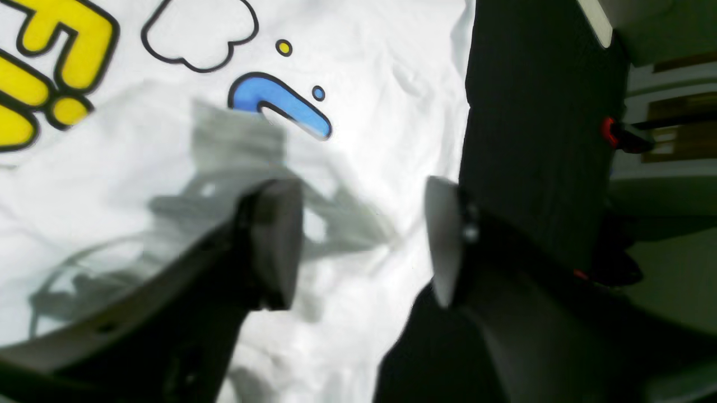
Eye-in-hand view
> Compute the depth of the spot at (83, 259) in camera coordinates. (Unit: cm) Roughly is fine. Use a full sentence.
Relative to the camera, the spot at (83, 259) sits at a depth of 15 cm.
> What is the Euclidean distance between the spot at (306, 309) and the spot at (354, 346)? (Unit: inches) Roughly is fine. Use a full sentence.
A string stretched from the spot at (306, 309) to the spot at (354, 346) would measure 2 in.
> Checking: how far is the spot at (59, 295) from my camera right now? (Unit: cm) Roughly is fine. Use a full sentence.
From the lens, the spot at (59, 295) is about 14 cm away.
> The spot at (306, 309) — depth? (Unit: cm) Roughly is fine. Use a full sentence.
Seen from the camera, the spot at (306, 309) lies at a depth of 21 cm.
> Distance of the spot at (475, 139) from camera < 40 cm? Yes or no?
Yes
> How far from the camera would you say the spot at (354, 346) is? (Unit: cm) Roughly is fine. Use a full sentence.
Looking through the camera, the spot at (354, 346) is about 22 cm away.
